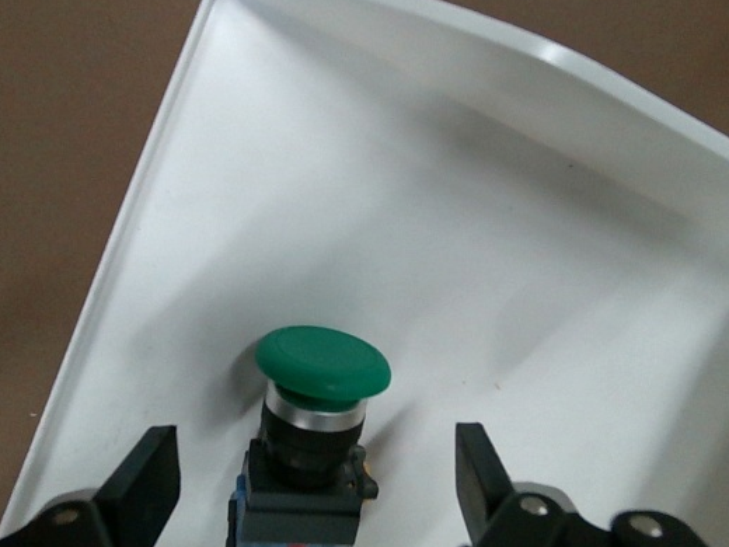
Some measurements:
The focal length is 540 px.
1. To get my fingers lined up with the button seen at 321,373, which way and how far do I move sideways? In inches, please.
0.1 inches to the right
